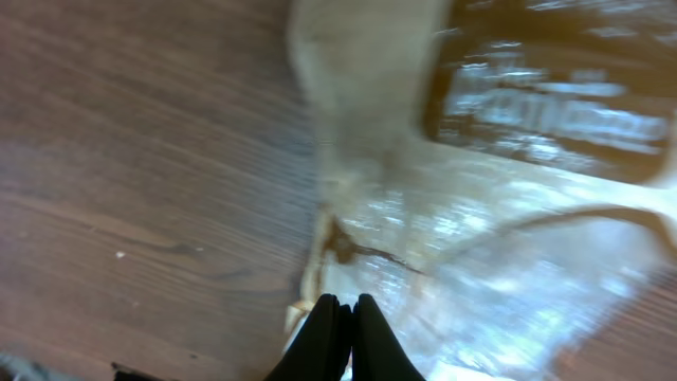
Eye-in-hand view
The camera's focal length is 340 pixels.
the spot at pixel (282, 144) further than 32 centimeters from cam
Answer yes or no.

no

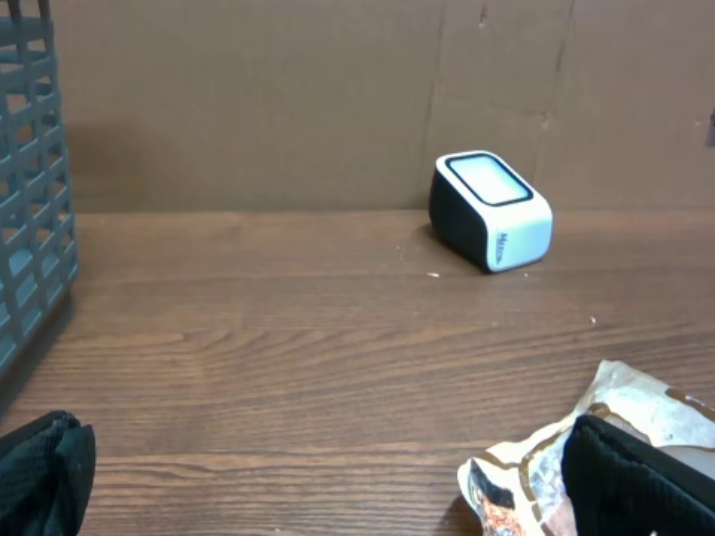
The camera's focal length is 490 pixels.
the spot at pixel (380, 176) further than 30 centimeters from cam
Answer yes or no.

yes

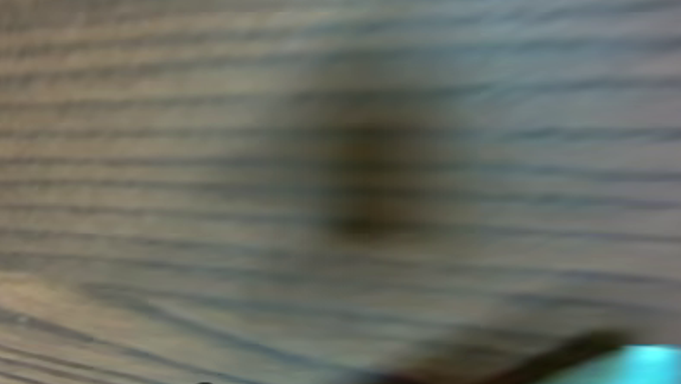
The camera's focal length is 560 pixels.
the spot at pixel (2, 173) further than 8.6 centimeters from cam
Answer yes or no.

yes

